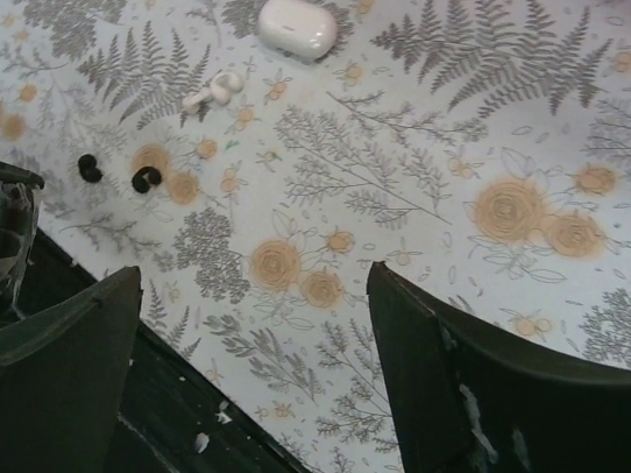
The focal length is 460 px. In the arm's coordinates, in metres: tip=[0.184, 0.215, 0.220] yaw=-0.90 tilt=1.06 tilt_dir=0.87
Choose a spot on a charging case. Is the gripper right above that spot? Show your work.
Charging case: at (296, 26)
Spot straight below the gripper: (352, 282)
Error right in the image ≈ -0.033 m
Error up in the image ≈ 0.197 m
Image right, in the arm's axes = (cos(yaw), sin(yaw)) = (cos(-0.90), sin(-0.90)) = (0.622, -0.783)
Image up, in the arm's axes = (-sin(yaw), cos(yaw)) = (0.783, 0.622)
Move = error right × image right + error up × image up = -0.033 × (0.622, -0.783) + 0.197 × (0.783, 0.622) = (0.134, 0.148) m
Target = tip + move = (0.184, 0.215) + (0.134, 0.148) = (0.318, 0.363) m
Length of the move = √(0.134² + 0.148²) = 0.200 m
Lined up (within 0.02 m)? 0.200 ≥ 0.02, so no
